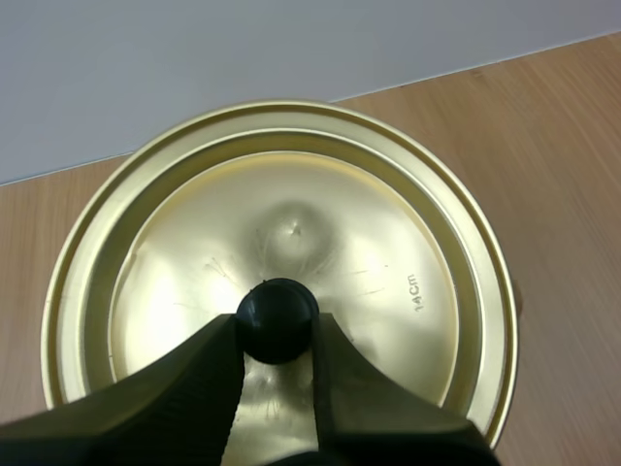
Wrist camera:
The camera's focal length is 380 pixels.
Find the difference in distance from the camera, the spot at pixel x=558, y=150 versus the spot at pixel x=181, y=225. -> 153 millimeters.
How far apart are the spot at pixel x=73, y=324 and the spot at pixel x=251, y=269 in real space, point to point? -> 68 millimeters.
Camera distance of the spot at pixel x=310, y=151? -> 160 millimeters.
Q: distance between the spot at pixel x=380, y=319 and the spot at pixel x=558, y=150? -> 256 millimeters.
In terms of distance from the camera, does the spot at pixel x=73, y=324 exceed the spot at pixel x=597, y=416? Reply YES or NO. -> NO.
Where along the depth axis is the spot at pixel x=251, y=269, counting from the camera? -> 148 millimeters.
